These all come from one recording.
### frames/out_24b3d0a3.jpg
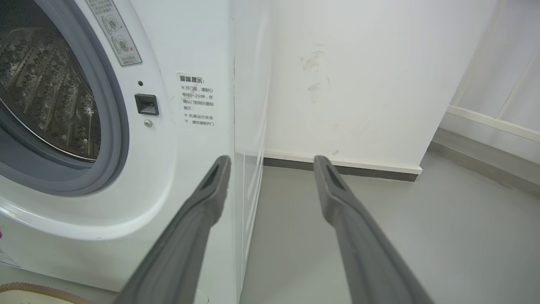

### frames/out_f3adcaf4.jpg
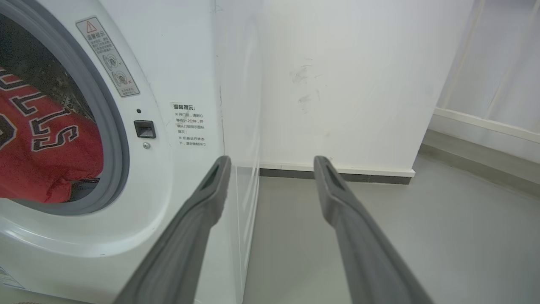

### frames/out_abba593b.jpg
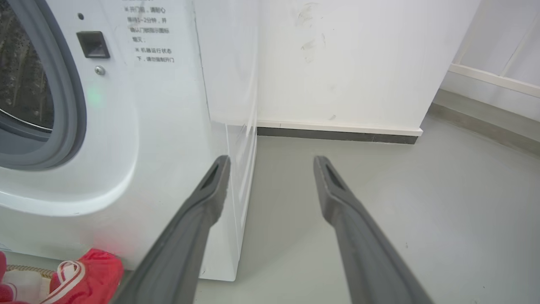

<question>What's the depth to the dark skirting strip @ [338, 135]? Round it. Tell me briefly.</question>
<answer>Its depth is about 91 cm.</answer>
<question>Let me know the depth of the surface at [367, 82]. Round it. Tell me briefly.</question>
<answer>I'd say 77 cm.</answer>
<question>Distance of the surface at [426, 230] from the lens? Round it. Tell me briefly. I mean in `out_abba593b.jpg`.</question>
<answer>It's 58 cm away.</answer>
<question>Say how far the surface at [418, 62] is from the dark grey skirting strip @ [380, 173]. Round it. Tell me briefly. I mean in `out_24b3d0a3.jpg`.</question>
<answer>Straight line: 46 cm.</answer>
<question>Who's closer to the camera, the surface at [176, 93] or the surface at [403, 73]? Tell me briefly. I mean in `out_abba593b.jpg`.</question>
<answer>Should be the surface at [176, 93].</answer>
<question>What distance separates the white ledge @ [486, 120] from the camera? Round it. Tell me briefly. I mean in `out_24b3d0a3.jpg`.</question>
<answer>112 cm or so.</answer>
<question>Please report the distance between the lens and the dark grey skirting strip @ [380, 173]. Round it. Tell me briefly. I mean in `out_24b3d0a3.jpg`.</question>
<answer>Roughly 93 cm.</answer>
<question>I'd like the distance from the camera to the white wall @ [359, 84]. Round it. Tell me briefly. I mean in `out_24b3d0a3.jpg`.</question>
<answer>About 77 cm.</answer>
